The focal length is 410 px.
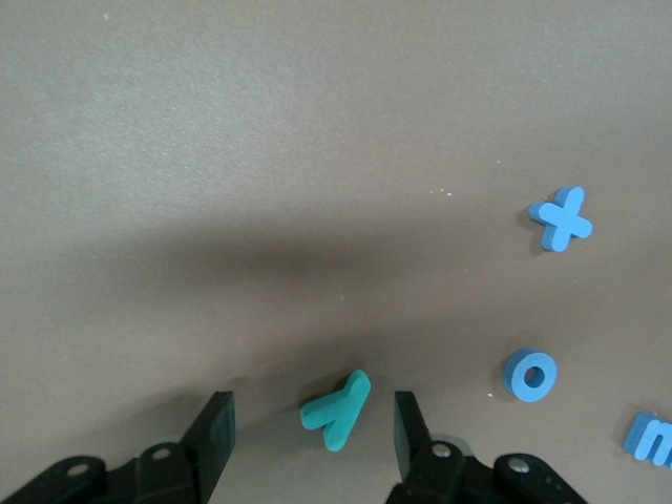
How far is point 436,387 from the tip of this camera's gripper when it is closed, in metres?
0.059

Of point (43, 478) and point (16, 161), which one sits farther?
point (16, 161)

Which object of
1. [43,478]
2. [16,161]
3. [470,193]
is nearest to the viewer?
[43,478]

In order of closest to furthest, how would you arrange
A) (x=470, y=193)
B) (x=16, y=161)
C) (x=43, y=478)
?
(x=43, y=478)
(x=16, y=161)
(x=470, y=193)

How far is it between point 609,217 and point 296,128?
0.155m

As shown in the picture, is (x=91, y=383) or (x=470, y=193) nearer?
(x=91, y=383)

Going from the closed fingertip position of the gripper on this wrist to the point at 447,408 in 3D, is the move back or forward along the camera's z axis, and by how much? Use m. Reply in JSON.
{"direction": "forward", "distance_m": 0.025}

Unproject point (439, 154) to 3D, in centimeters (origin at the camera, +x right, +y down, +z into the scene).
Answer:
(4.2, -4.3, 17.0)

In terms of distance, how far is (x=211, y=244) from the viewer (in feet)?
0.506

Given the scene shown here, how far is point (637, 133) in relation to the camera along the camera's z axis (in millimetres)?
192

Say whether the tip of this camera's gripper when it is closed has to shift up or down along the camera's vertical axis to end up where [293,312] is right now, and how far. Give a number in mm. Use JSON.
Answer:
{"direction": "up", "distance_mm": 40}

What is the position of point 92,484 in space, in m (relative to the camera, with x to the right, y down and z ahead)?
(-0.061, 0.057, 0.100)

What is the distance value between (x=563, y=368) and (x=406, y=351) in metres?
0.086

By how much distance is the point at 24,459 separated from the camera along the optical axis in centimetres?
15.0

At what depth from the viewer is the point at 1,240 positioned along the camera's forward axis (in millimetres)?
138

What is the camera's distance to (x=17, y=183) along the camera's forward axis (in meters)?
0.137

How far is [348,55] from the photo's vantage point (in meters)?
0.156

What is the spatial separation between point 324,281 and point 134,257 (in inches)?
2.84

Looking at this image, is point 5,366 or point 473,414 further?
point 473,414

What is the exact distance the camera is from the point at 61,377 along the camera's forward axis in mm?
149

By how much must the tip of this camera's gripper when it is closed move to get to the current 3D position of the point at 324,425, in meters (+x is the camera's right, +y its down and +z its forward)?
(0.004, 0.011, 0.011)

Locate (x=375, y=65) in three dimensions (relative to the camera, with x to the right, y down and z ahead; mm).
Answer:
(14, -75, 159)

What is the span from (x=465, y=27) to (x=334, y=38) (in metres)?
0.056

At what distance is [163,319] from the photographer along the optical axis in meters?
0.154

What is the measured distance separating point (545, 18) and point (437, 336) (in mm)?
145

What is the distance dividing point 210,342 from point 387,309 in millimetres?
74

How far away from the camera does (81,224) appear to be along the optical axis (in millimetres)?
143
